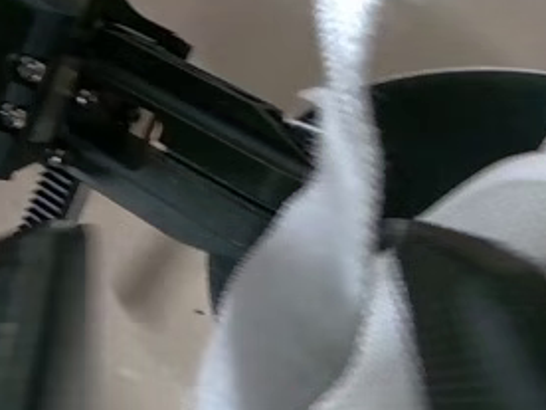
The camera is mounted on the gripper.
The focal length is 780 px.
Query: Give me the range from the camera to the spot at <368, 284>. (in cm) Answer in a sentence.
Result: The distance from the camera to the spot at <368, 284> is 9.5 centimetres.
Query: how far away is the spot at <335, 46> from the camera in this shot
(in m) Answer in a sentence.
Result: In camera coordinates, the spot at <335, 46> has a depth of 0.091 metres.
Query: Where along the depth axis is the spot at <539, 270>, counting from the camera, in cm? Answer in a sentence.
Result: The spot at <539, 270> is at a depth of 8.3 centimetres.
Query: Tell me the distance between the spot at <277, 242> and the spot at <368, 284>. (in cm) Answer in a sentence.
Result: The distance separating the spot at <277, 242> and the spot at <368, 284> is roughly 1.4 centimetres.
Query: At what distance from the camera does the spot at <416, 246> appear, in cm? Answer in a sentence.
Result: The distance from the camera to the spot at <416, 246> is 9.2 centimetres.
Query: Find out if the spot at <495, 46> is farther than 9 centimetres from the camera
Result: yes
